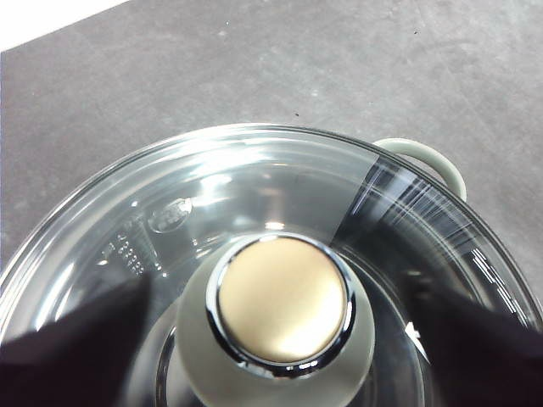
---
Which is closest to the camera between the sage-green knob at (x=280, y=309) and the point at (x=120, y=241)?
The sage-green knob at (x=280, y=309)
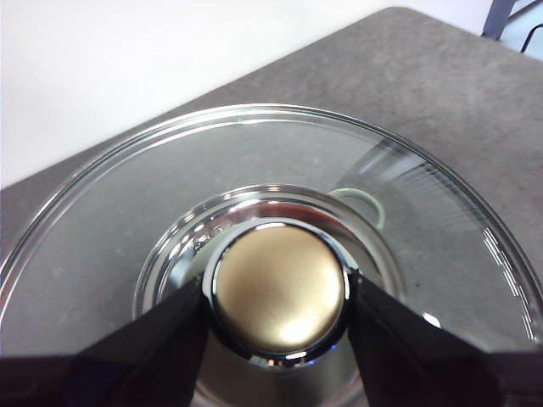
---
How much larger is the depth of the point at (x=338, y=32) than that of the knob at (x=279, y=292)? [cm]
Approximately 79.7 centimetres
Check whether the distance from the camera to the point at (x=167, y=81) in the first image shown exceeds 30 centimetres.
Yes
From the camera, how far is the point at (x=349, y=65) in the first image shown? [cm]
Approximately 46.8 centimetres
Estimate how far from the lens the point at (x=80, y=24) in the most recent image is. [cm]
Approximately 54.7 centimetres
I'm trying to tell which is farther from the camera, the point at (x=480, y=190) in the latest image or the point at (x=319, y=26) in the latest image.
The point at (x=319, y=26) in the latest image
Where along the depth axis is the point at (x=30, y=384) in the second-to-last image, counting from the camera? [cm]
Approximately 7.6 centimetres
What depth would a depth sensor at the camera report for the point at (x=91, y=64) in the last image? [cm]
Approximately 59.3 centimetres
